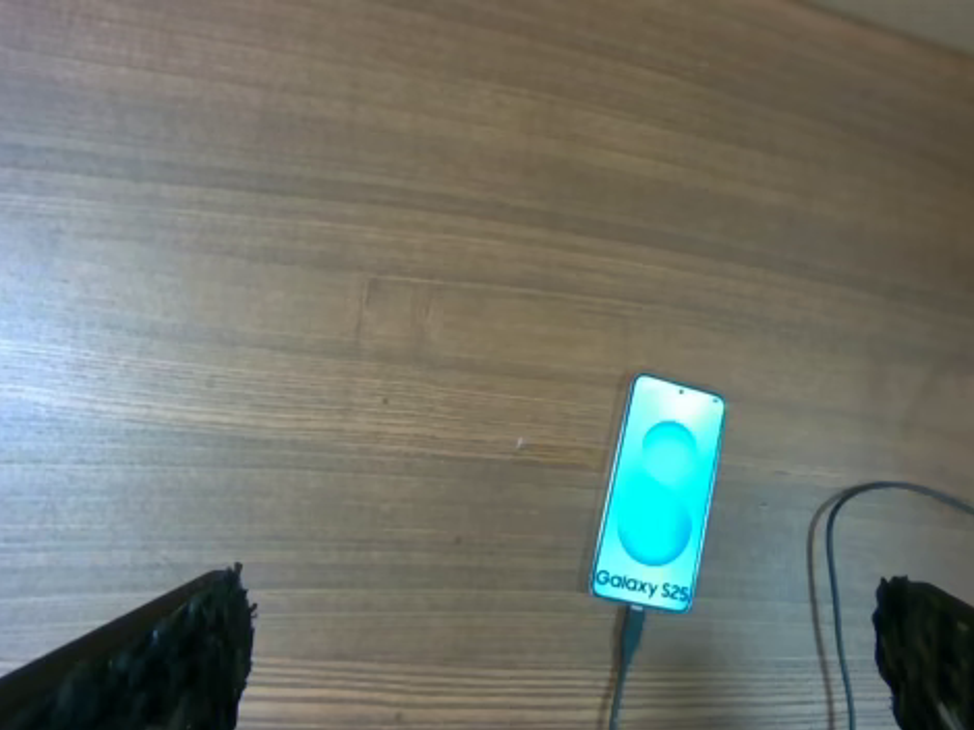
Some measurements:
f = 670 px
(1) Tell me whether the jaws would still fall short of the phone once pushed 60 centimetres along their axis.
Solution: no
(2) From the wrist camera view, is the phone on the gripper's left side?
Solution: no
